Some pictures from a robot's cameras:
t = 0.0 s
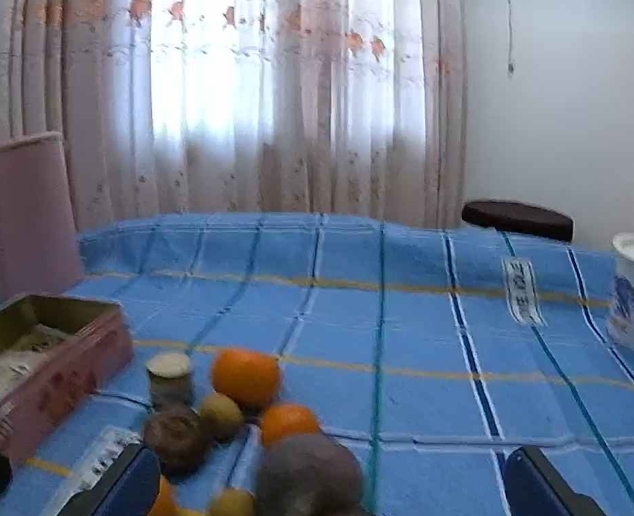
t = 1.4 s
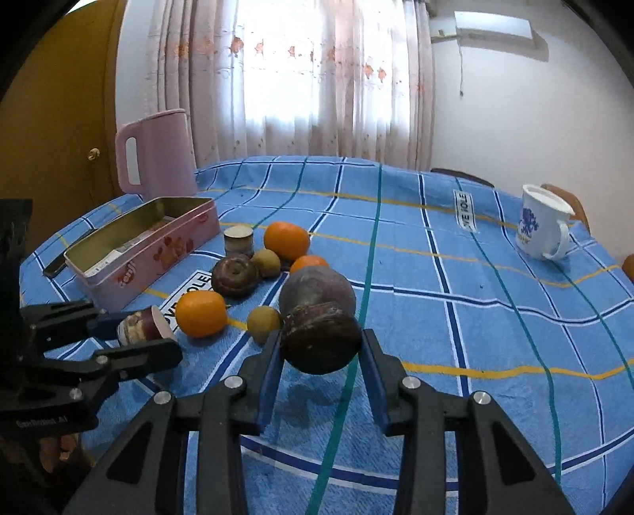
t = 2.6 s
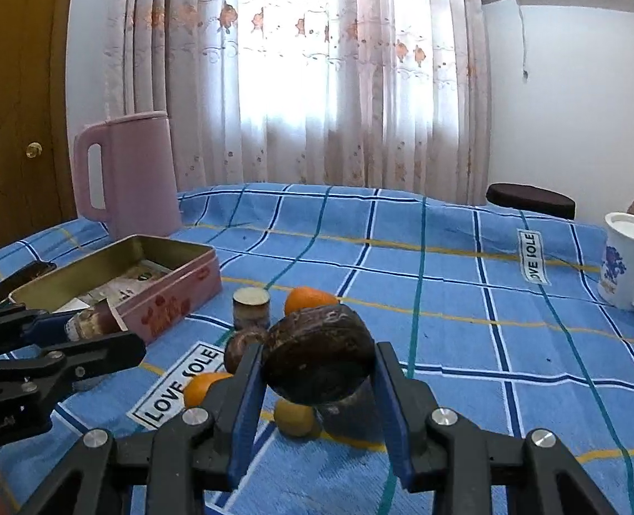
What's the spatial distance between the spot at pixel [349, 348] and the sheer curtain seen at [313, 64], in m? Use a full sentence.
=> Between the spot at pixel [349, 348] and the sheer curtain seen at [313, 64], the distance is 1.478 m.
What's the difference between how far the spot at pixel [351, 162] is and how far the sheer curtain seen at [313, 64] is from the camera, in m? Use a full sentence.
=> From the viewpoint, the spot at pixel [351, 162] is farther than the sheer curtain seen at [313, 64] by approximately 0.210 m.
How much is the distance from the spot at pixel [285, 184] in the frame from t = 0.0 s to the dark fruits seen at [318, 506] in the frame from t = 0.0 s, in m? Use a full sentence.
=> Taking depth into account, the spot at pixel [285, 184] in the frame from t = 0.0 s and the dark fruits seen at [318, 506] in the frame from t = 0.0 s are 1.460 m apart.
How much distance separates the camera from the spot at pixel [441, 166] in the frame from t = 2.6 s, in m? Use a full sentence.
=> The range from the camera to the spot at pixel [441, 166] in the frame from t = 2.6 s is 2.021 m.
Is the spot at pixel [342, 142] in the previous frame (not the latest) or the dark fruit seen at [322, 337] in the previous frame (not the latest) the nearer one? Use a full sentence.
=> Of the two, the spot at pixel [342, 142] in the previous frame (not the latest) and the dark fruit seen at [322, 337] in the previous frame (not the latest), the one nearest the camera is the dark fruit seen at [322, 337] in the previous frame (not the latest).
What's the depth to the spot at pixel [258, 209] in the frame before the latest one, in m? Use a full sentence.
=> The depth of the spot at pixel [258, 209] in the frame before the latest one is 0.373 m.
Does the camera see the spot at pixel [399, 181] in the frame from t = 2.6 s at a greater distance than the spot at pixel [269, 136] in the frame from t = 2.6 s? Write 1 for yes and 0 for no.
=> 1
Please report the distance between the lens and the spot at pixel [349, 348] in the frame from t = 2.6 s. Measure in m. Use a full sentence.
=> The distance between the lens and the spot at pixel [349, 348] in the frame from t = 2.6 s is 0.102 m.
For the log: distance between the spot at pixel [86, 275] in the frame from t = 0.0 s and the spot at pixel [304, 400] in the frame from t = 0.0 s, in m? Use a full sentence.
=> Measured in 3D, the distance from the spot at pixel [86, 275] in the frame from t = 0.0 s to the spot at pixel [304, 400] in the frame from t = 0.0 s is 0.422 m.
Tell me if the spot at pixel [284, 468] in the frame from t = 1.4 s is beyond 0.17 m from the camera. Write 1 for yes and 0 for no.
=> 0
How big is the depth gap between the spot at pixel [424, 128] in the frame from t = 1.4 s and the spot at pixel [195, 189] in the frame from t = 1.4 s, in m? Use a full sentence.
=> The distance from the camera to the spot at pixel [424, 128] in the frame from t = 1.4 s minus the distance to the spot at pixel [195, 189] in the frame from t = 1.4 s comes out to 1.383 m.
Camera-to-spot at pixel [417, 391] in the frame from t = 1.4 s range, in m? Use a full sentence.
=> Measured from the camera, the spot at pixel [417, 391] in the frame from t = 1.4 s is 0.071 m away.
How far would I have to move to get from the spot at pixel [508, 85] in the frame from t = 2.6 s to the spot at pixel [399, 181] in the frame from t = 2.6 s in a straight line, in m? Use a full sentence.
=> The real-world distance between the spot at pixel [508, 85] in the frame from t = 2.6 s and the spot at pixel [399, 181] in the frame from t = 2.6 s is approximately 1.309 m.
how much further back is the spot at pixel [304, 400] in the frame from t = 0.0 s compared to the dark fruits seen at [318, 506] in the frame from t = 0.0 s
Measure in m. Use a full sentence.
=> Compared with the dark fruits seen at [318, 506] in the frame from t = 0.0 s, the spot at pixel [304, 400] in the frame from t = 0.0 s is farther from the lens by 0.123 m.
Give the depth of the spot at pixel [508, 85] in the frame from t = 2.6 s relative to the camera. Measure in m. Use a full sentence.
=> Relative to the camera, the spot at pixel [508, 85] in the frame from t = 2.6 s sits at a depth of 2.001 m.
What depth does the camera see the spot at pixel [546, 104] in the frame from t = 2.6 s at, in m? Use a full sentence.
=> The spot at pixel [546, 104] in the frame from t = 2.6 s lies at roughly 1.831 m from the camera.
